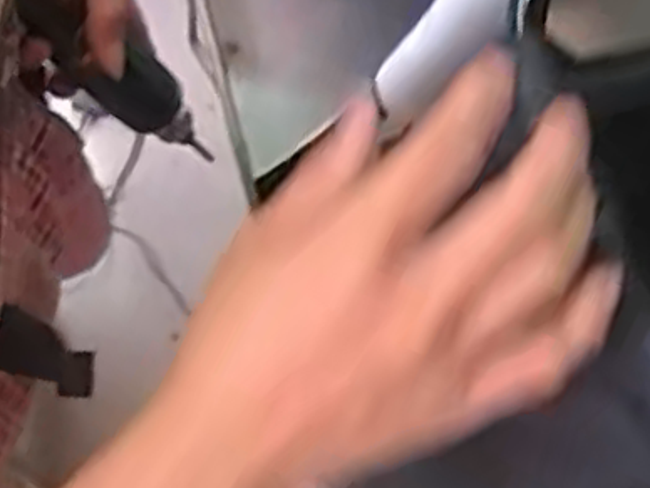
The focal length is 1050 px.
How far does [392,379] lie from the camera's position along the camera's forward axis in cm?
31.7

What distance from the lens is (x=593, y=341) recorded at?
13.24 inches

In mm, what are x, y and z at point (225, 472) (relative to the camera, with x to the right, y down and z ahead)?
(-30, 68, 316)

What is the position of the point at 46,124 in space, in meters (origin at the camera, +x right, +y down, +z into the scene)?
(-0.140, -0.060, 0.517)

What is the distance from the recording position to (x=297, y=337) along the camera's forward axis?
32.0 centimetres

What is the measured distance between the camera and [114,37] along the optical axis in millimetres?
474

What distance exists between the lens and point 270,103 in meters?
0.742

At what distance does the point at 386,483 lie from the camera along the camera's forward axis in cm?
82.4

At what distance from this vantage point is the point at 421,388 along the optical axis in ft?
1.050

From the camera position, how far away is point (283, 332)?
322 mm

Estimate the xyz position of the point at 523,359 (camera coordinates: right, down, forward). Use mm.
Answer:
(57, 34, 327)

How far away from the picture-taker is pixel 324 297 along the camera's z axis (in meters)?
0.322
